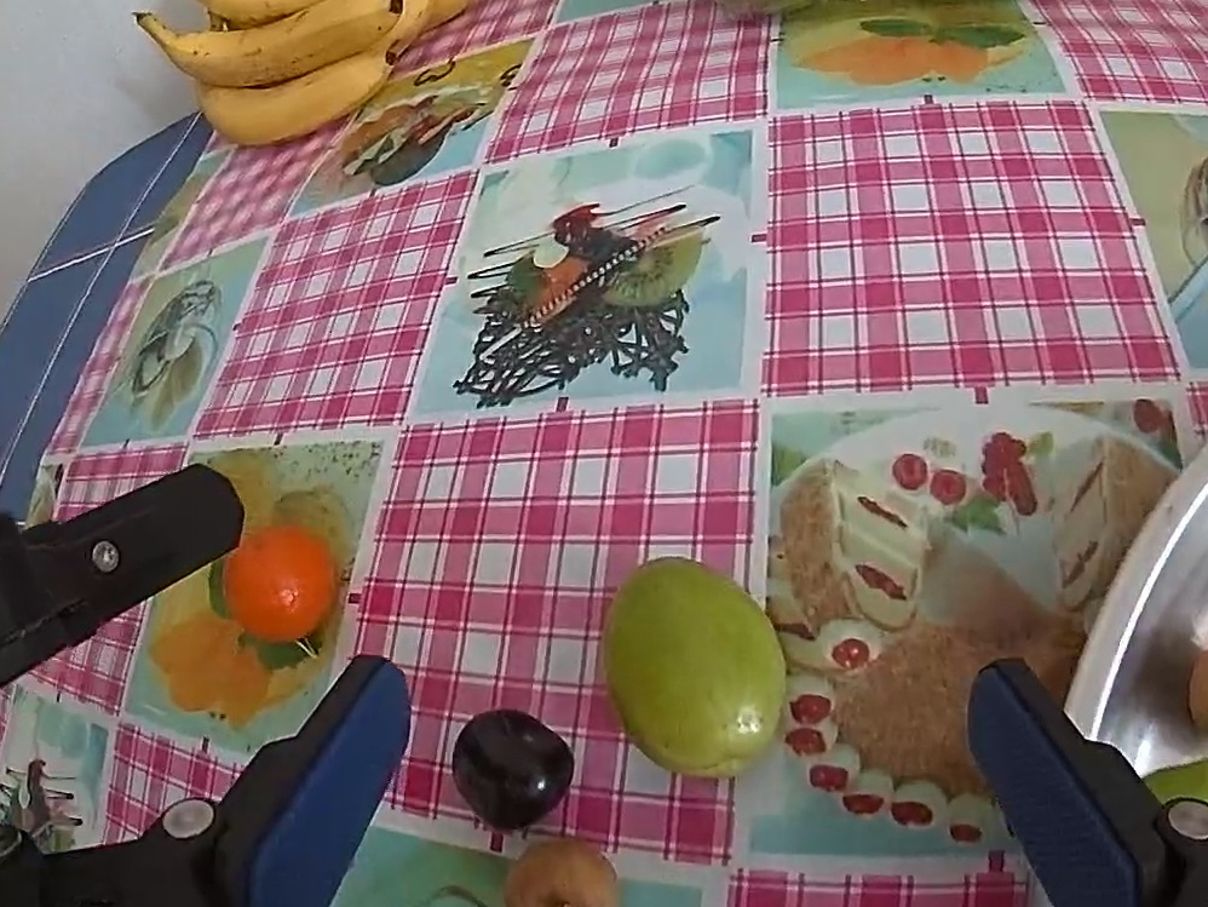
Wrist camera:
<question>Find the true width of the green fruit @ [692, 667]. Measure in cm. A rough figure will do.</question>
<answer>4 centimetres</answer>
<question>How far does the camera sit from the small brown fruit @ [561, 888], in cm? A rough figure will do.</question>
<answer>14 centimetres</answer>
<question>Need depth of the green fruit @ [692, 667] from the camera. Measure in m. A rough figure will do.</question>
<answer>0.14 metres</answer>
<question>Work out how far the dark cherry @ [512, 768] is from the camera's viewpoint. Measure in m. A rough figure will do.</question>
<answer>0.15 metres</answer>
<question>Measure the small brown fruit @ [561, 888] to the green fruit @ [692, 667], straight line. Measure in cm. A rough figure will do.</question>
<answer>6 centimetres</answer>
